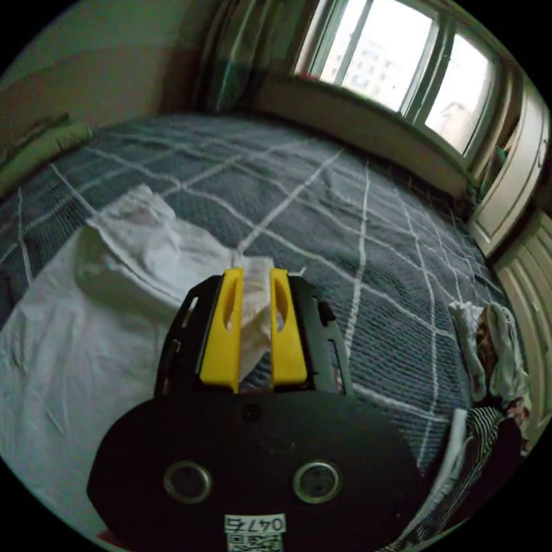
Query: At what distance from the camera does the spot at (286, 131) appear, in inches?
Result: Approx. 38.1 in.
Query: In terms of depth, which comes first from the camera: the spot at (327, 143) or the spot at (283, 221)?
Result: The spot at (283, 221).
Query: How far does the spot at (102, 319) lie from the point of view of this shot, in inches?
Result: Approx. 5.1 in.
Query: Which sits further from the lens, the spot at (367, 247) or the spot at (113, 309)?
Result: The spot at (367, 247).
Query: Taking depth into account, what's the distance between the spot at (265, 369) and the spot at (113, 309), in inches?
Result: Approx. 6.5 in.
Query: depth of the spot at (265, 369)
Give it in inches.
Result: Approx. 6.5 in.
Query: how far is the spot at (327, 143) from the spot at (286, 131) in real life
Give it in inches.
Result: Approx. 11.1 in.
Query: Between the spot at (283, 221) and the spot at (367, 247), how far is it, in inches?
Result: Approx. 7.0 in.
